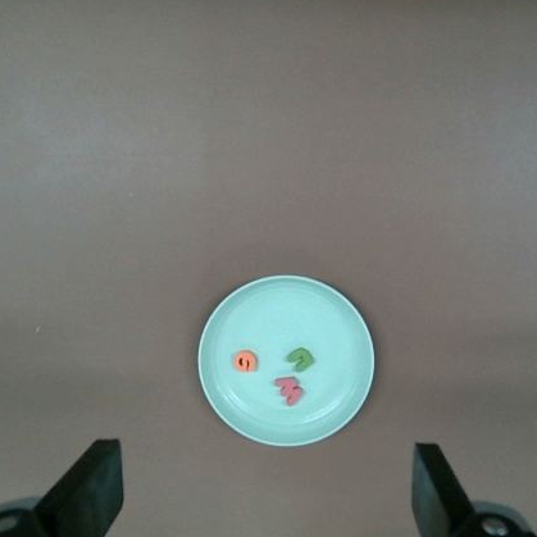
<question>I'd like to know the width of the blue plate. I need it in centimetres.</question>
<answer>about 19.8 cm</answer>
